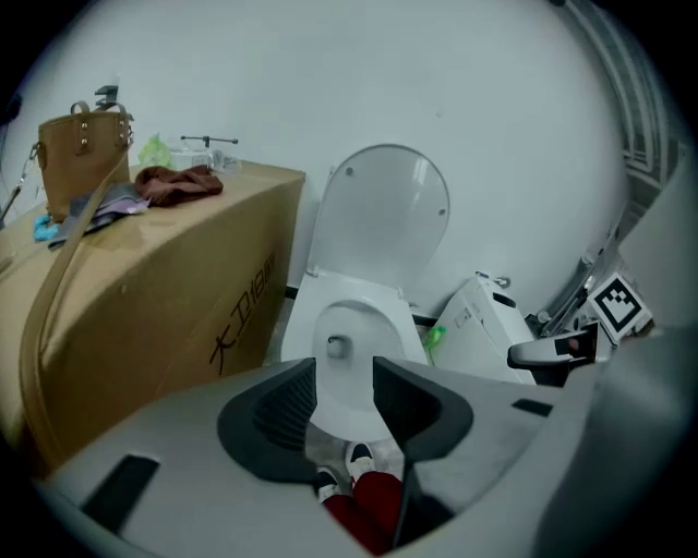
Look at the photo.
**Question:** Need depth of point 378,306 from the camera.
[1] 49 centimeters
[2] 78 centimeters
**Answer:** 1

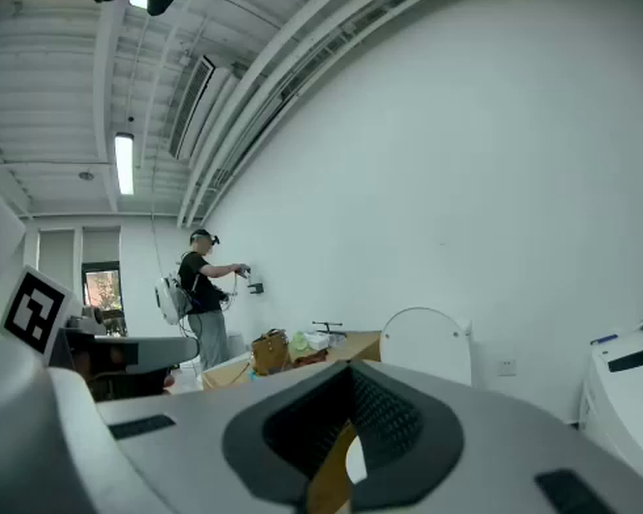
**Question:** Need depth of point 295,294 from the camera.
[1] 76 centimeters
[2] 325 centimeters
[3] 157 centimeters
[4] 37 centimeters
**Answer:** 3

